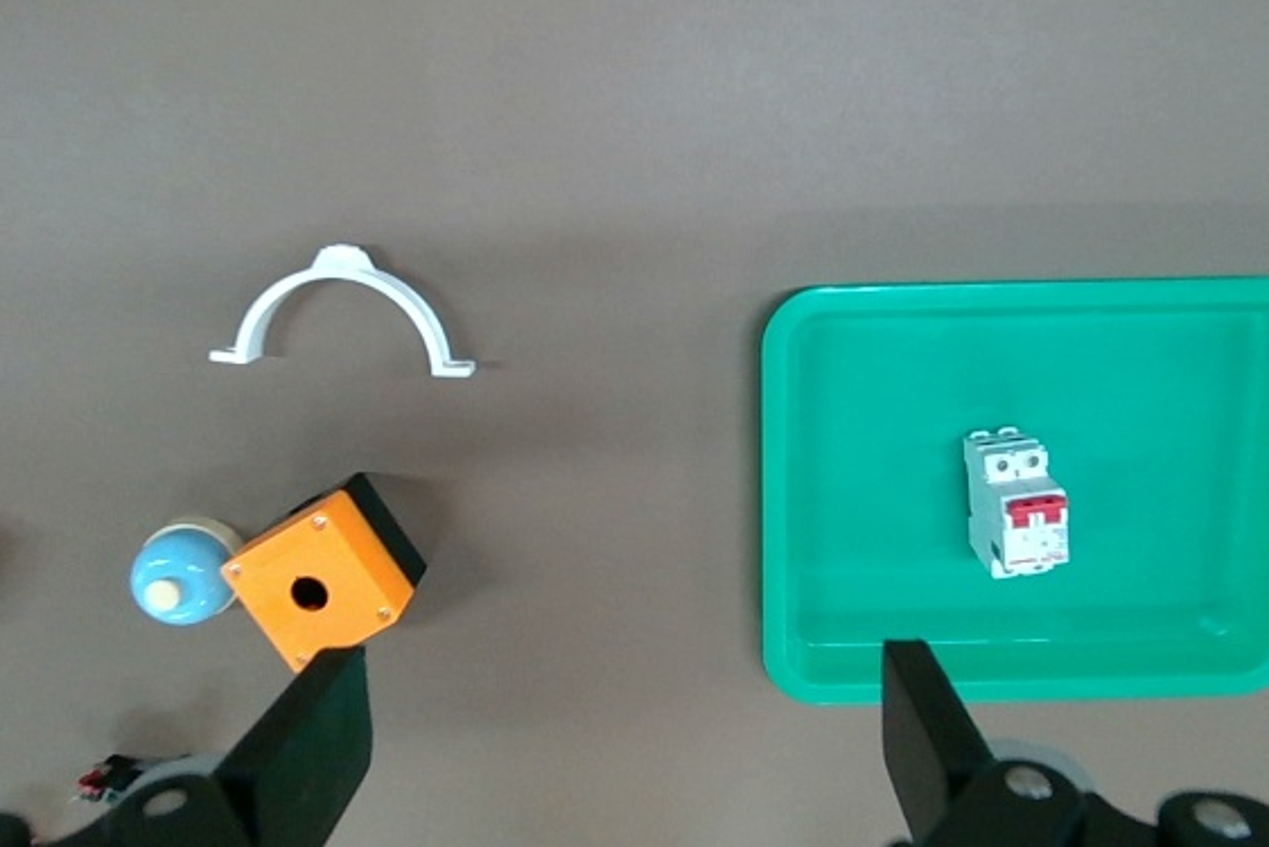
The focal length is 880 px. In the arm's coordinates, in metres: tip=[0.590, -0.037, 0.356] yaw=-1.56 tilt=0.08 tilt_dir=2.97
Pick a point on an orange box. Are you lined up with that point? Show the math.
Orange box: at (328, 574)
Going straight down, the gripper lands at: (667, 321)
Gap right in the image: about -0.190 m
Gap up in the image: about -0.131 m
Image right, in the arm's axes = (cos(yaw), sin(yaw)) = (cos(-1.56), sin(-1.56)) = (0.011, -1.000)
Image up, in the arm's axes = (-sin(yaw), cos(yaw)) = (1.000, 0.011)
Move = gap right * image right + gap up * image up = -0.190 * (0.011, -1.000) + (-0.131) * (1.000, 0.011) = (-0.133, 0.189) m
New position = tip + move = (0.590, -0.037) + (-0.133, 0.189) = (0.457, 0.152) m
Distance to move = sqrt((-0.133)^2 + 0.189^2) = 0.231 m
Lined up (within 0.02 m)? 0.231 >= 0.02, so no
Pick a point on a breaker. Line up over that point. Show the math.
Breaker: at (1017, 504)
Going straight down, the gripper lands at: (667, 321)
Gap right in the image: about 0.190 m
Gap up in the image: about -0.091 m
Image right, in the arm's axes = (cos(yaw), sin(yaw)) = (cos(-1.56), sin(-1.56)) = (0.011, -1.000)
Image up, in the arm's axes = (-sin(yaw), cos(yaw)) = (1.000, 0.011)
Move = gap right * image right + gap up * image up = 0.190 * (0.011, -1.000) + (-0.091) * (1.000, 0.011) = (-0.089, -0.191) m
New position = tip + move = (0.590, -0.037) + (-0.089, -0.191) = (0.501, -0.228) m
Distance to move = sqrt((-0.089)^2 + (-0.191)^2) = 0.211 m
Lined up before moving (within 0.02 m)? 0.211 >= 0.02, so no
